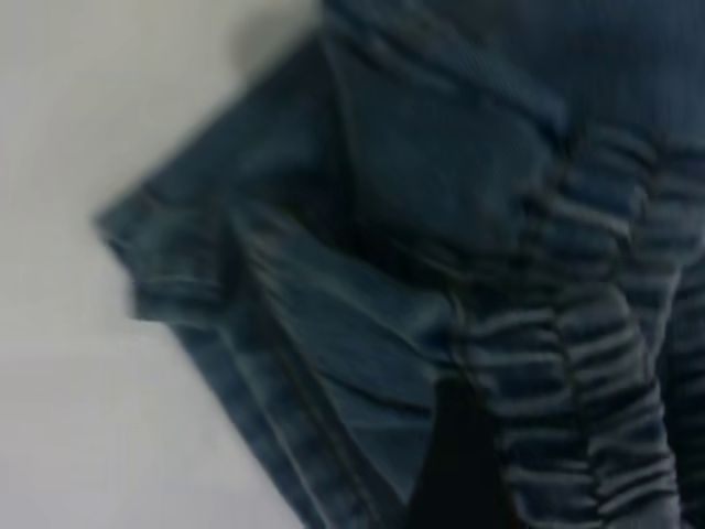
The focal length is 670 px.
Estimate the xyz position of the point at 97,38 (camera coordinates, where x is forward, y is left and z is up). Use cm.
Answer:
(17.7, 6.8, 6.1)

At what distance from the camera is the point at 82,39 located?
0.177 metres

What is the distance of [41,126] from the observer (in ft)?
0.587

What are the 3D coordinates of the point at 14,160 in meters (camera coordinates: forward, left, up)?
(0.180, 0.091, 0.030)

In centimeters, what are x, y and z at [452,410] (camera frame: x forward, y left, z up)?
(11.1, -1.5, -2.3)

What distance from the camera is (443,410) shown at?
11.1cm

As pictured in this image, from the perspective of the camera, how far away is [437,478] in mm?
92

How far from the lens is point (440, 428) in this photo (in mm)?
106

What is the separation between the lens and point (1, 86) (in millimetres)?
178

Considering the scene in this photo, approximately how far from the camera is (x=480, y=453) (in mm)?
98

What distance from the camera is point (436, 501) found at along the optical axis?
0.282 feet

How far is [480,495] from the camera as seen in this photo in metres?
0.088
